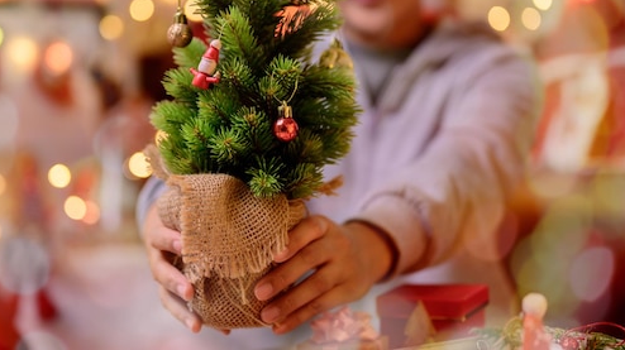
1. Please identify which of the red gift box at <438, 308> and the burlap sack at <225, 241> is nearest the camera. Answer in a sentence.
Between the red gift box at <438, 308> and the burlap sack at <225, 241>, the one more in the foreground is the burlap sack.
2. I need to know: is the miniature santa ornament at <208, 67> over 200 cm from the camera? Yes or no?
No
3. Please report the distance between the lens and the point at <567, 44>. Answer in a sentence.
The range from the camera to the point at <567, 44> is 177 cm.
4. How far away does the point at <373, 81> sit from the point where this was shot? Answer in a sentence.
The camera is separated from the point at <373, 81> by 163 cm.
